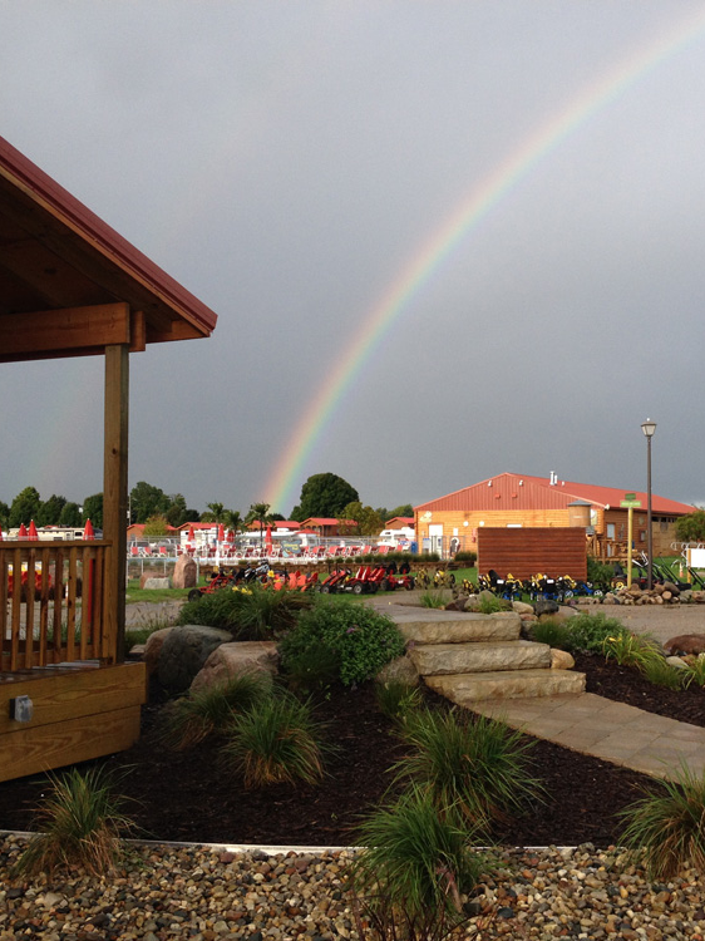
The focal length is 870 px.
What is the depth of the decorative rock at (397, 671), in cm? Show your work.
Edge pixels: (374, 678), (419, 678)
Real size ~ 35.9 cm
Apparent size = 419 - 374 = 45 px
Distance from the camera = focal length * real size / apparent size = 870 * 35.9 / 45 = 694.1 cm
